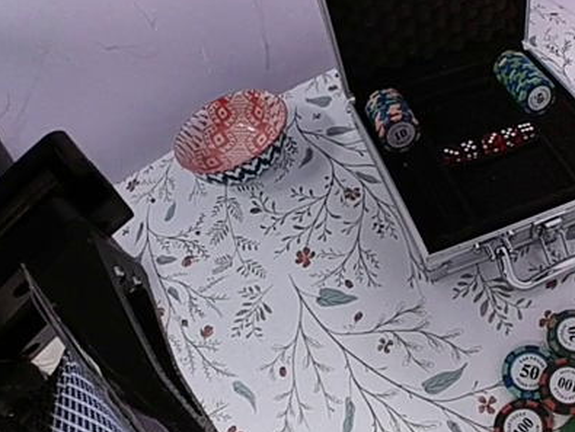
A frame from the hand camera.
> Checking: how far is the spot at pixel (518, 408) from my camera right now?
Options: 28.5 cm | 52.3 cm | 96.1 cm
28.5 cm
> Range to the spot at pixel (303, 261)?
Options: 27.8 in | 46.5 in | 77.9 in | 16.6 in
16.6 in
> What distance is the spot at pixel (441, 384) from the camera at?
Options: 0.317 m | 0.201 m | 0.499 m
0.317 m
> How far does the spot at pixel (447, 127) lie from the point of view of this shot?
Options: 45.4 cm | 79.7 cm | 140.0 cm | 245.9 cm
45.4 cm
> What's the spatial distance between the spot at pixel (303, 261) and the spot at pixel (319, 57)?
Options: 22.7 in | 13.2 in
13.2 in
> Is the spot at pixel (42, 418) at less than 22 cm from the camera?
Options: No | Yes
Yes
